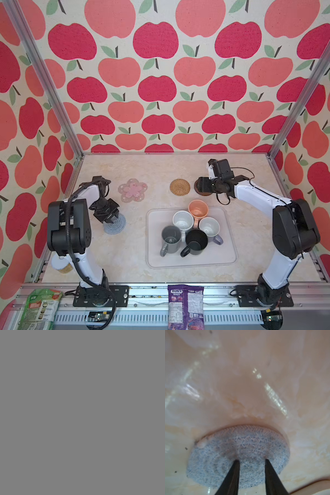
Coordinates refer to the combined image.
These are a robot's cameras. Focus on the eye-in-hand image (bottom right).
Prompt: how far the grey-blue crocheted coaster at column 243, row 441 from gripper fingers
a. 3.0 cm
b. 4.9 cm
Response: a

